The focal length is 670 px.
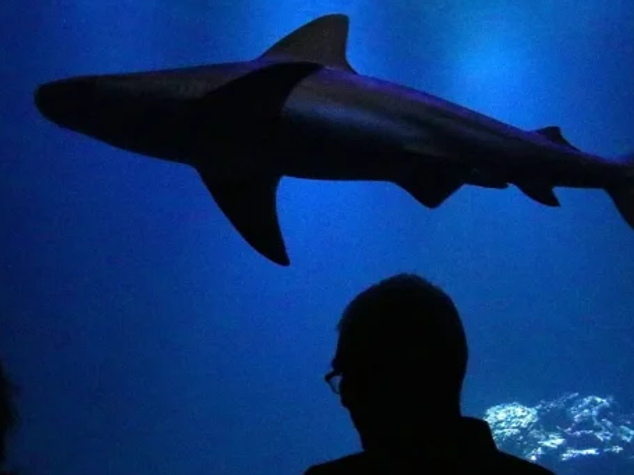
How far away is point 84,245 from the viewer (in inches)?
1634

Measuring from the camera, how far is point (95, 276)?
40.9 metres

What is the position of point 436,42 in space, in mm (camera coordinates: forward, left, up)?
(26777, -4681, 7629)

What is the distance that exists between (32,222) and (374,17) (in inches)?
982

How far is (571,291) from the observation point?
56.5 meters

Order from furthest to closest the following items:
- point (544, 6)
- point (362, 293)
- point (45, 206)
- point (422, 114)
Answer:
point (45, 206) → point (544, 6) → point (422, 114) → point (362, 293)

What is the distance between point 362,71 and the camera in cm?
2904

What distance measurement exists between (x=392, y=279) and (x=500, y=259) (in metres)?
62.7

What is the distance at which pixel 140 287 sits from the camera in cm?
4530

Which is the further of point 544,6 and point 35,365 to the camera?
point 35,365

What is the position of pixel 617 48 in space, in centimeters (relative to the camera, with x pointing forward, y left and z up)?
(2972, -1297, 815)

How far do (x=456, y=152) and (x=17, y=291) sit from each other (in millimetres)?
33294

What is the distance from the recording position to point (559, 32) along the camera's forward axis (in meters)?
28.0

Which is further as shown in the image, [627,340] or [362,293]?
[627,340]

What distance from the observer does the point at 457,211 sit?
5911 centimetres

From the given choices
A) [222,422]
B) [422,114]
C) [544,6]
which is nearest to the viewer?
[422,114]

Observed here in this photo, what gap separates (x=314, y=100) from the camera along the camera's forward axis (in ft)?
10.4

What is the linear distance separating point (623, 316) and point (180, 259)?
3435cm

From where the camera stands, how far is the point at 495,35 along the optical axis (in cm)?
2687

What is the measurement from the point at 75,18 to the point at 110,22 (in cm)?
119

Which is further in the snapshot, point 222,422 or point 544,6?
point 222,422

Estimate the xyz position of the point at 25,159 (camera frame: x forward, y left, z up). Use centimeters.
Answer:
(3413, 1499, 400)

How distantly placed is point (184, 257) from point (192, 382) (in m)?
10.9
